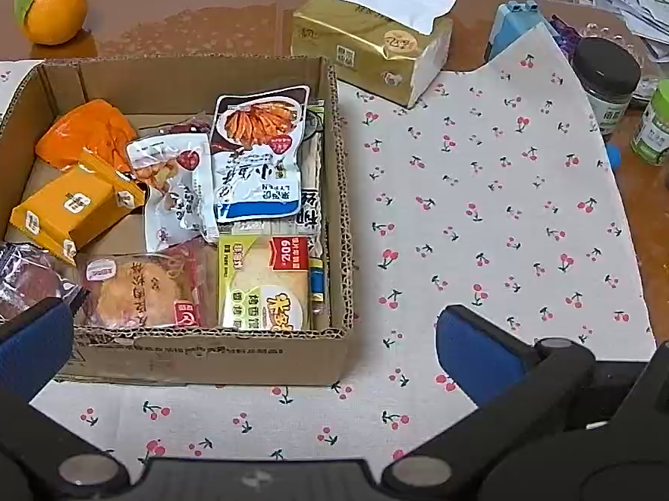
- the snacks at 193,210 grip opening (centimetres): 5
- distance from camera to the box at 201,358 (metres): 0.31
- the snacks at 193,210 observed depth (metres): 0.40
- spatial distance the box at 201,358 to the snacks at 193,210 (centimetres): 12
